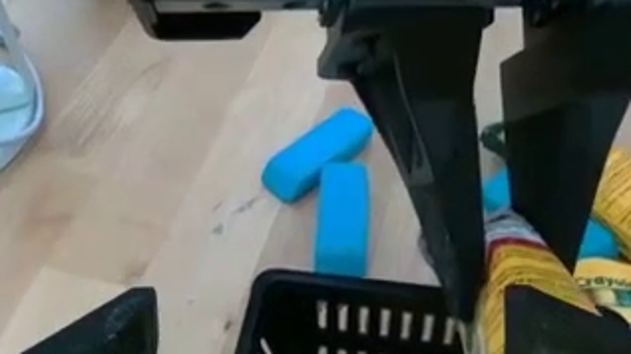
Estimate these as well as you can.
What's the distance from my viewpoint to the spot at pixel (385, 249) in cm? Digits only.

29

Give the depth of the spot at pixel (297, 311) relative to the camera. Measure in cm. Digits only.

22

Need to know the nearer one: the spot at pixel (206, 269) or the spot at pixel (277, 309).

spot at pixel (277, 309)

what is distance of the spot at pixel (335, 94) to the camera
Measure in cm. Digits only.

36

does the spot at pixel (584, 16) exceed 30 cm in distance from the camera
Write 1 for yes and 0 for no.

0

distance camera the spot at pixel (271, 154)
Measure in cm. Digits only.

33

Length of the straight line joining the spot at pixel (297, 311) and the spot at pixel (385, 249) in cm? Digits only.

8

